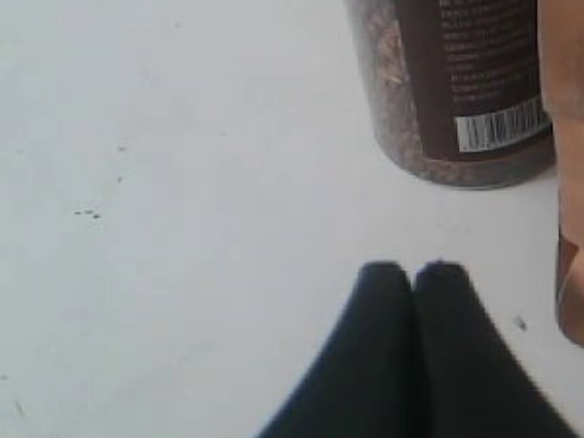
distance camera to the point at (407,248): 301 millimeters
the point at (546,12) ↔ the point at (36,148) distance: 224 millimeters
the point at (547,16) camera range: 195 millimeters
